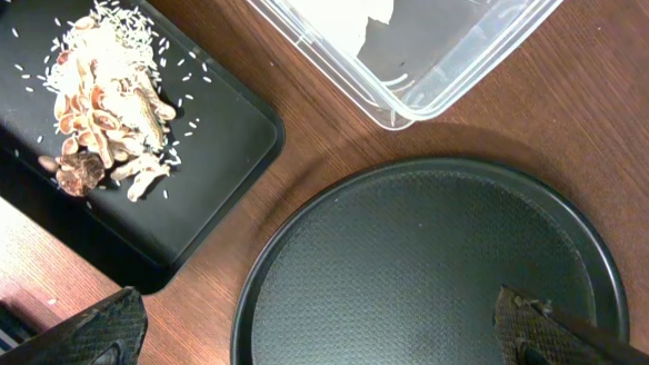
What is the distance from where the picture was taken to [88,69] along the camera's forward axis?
11.61 inches

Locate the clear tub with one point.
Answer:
[467, 66]

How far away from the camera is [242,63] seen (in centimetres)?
30.5

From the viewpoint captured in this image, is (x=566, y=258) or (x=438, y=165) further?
(x=566, y=258)

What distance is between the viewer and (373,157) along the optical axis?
12.63 inches

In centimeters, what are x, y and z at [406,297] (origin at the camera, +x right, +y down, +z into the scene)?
(7.7, 10.8, 33.9)

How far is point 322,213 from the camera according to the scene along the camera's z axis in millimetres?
324

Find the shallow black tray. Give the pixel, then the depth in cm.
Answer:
(222, 166), 31.4 cm

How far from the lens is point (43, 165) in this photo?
1.008 ft

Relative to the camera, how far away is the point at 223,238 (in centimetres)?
32.6

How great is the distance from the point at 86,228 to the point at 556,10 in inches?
17.68

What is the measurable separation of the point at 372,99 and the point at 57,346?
27.8cm

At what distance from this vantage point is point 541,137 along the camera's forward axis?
0.325 meters

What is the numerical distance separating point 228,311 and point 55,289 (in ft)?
0.521

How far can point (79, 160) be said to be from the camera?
0.300 m

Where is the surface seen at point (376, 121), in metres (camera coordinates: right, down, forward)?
(0.045, -0.053, 0.315)

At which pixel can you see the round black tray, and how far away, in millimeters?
(433, 265), 335 millimeters

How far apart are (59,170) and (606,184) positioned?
19.24 inches

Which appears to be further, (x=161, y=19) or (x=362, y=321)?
(x=362, y=321)
